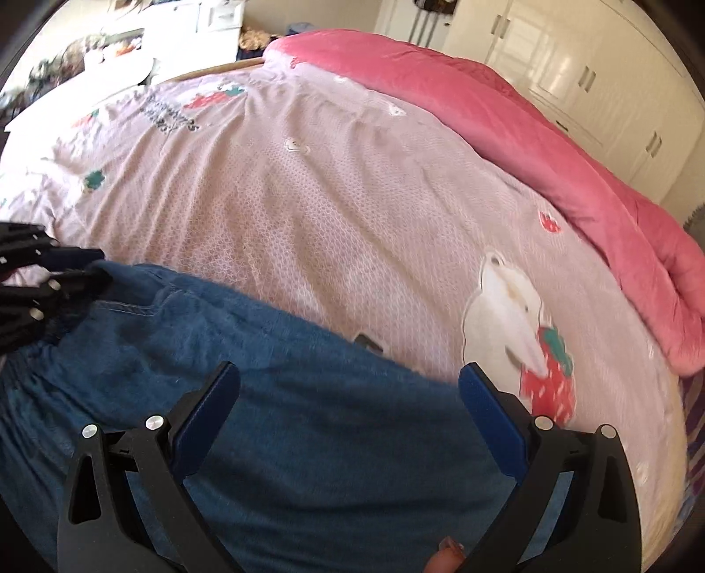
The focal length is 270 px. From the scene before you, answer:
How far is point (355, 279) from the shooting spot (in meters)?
0.183

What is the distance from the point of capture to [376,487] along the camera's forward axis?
10.9 cm

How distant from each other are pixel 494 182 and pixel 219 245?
13.13 inches

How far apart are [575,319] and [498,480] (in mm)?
190

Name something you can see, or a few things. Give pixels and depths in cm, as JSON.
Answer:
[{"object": "bed cover", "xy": [331, 199], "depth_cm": 22.3}, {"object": "pants", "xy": [287, 419], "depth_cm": 12.2}]

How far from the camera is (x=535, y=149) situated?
1.035 ft

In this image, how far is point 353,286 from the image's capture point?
180 mm

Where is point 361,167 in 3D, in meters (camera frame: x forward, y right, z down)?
(0.259, 0.012, -0.127)

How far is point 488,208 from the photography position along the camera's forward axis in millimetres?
266

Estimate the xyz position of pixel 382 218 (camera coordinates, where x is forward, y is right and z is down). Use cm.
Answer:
(22.1, 2.8, -6.1)

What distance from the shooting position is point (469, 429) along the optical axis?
0.435ft

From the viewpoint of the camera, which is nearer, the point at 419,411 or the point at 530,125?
the point at 419,411

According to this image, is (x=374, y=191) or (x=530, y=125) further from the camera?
(x=530, y=125)

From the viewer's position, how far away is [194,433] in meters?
0.064

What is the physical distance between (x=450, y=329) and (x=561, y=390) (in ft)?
0.402

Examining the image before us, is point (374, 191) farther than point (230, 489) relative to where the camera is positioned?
Yes

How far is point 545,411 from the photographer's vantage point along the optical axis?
0.152 meters

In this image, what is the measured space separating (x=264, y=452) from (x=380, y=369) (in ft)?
0.247
